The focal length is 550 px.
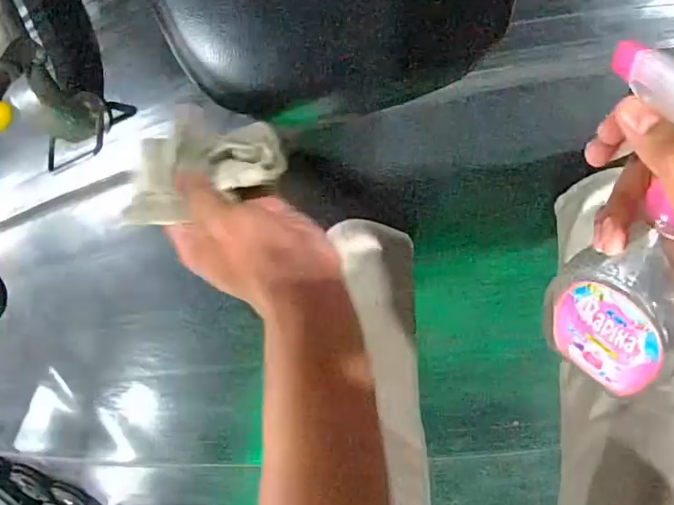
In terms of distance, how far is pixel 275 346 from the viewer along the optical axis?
33.8 cm

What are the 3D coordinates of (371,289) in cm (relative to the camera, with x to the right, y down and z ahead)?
(4.9, 5.2, 77.4)

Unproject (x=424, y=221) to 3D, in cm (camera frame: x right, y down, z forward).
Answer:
(14.7, -5.3, 92.8)

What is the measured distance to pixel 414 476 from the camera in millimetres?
587

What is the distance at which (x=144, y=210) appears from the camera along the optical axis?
1.268 feet

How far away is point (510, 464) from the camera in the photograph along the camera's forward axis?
136.8 cm

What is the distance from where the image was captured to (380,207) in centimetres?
92.2

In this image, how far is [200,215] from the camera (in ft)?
1.189

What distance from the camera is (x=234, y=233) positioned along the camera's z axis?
0.350 meters

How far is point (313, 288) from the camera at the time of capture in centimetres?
34.0

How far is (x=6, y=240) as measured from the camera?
1.231 metres
